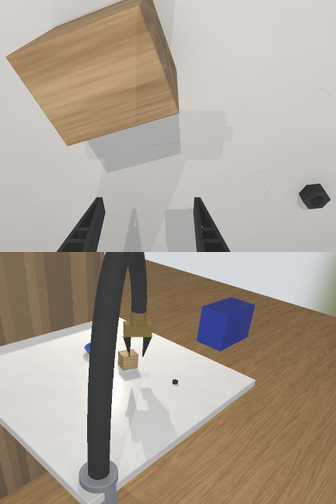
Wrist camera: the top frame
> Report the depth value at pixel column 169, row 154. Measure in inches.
That's 8.1 in.
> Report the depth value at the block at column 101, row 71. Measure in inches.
That's 4.3 in.
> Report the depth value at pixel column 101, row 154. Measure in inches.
That's 8.1 in.
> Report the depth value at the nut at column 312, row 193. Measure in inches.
That's 8.5 in.
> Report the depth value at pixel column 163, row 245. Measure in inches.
That's 10.7 in.
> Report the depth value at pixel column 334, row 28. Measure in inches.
That's 6.1 in.
